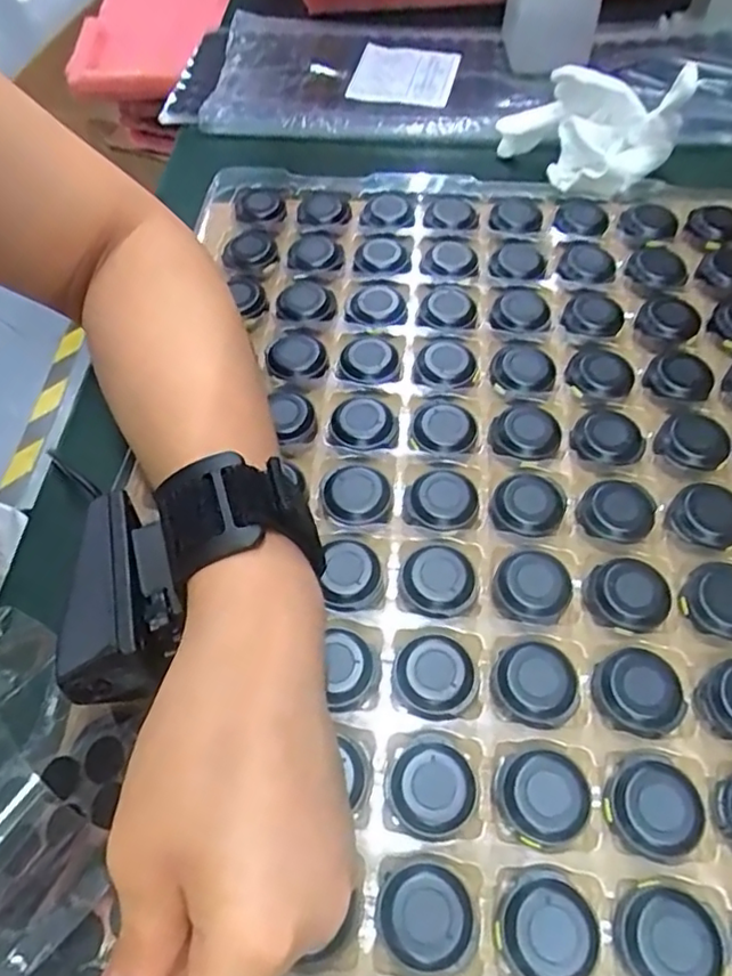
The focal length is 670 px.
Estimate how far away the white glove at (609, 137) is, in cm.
37.8
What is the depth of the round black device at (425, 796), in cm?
22.0
